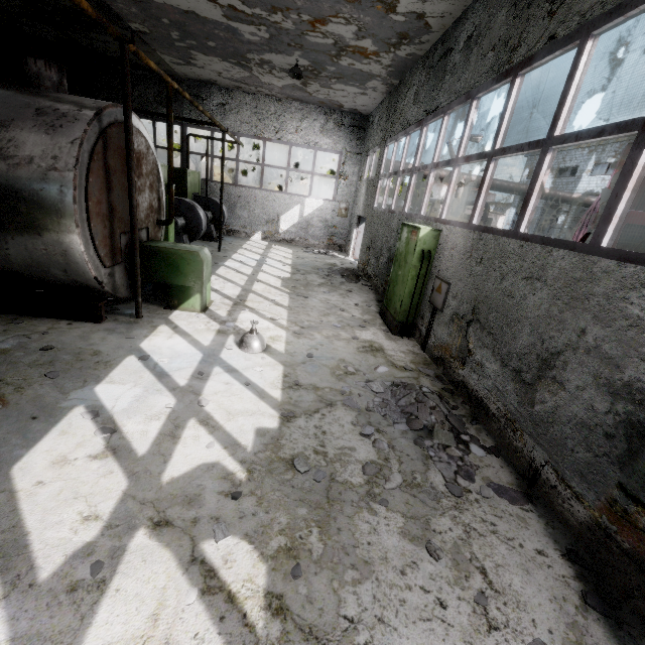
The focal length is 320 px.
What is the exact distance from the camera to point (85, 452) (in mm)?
3270

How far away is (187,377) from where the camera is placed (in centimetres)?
475

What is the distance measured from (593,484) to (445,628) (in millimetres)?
1958

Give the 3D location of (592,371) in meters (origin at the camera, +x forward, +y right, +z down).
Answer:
(3.21, 2.68, 0.49)

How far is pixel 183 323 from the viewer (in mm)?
6473

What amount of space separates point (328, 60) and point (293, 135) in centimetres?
608

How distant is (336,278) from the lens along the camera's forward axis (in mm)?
12133

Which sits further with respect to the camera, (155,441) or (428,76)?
(428,76)

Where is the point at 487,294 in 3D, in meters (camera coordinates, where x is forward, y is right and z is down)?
(5.02, 2.56, -0.43)

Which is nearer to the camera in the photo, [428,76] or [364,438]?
[364,438]

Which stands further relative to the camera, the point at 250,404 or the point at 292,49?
the point at 292,49

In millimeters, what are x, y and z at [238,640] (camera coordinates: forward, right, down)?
(2100, -548, 2070)

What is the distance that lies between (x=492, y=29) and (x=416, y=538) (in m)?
8.00

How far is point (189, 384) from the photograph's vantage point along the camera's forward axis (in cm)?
459

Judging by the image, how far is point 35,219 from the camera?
4.88 metres

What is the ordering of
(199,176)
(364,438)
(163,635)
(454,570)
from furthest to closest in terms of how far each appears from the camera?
(199,176), (364,438), (454,570), (163,635)

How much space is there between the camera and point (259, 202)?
1745 centimetres

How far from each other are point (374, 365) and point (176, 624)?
4.50 m

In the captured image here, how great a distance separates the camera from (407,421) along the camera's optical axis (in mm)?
4484

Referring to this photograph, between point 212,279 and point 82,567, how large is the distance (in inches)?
314

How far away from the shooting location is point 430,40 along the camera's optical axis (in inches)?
329

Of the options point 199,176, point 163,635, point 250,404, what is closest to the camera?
point 163,635

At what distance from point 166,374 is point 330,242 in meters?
15.0
